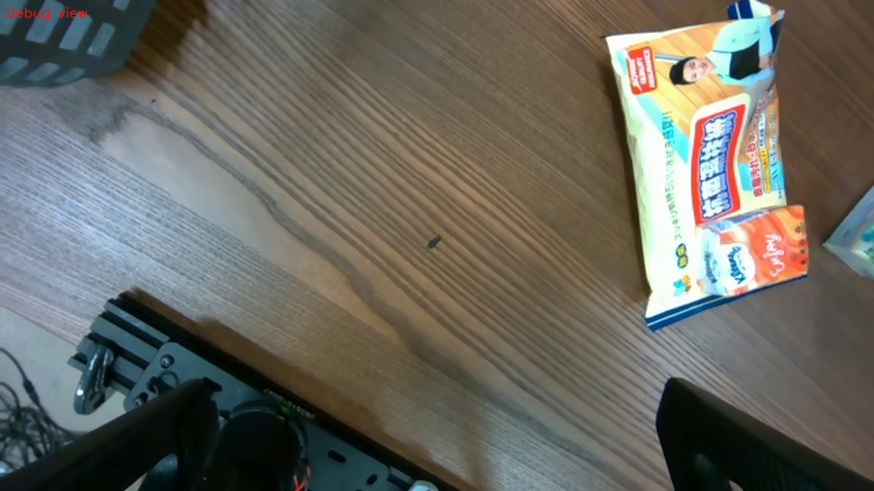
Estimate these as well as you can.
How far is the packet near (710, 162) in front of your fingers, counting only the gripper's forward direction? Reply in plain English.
Looks like 24.5 centimeters.
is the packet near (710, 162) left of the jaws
No.
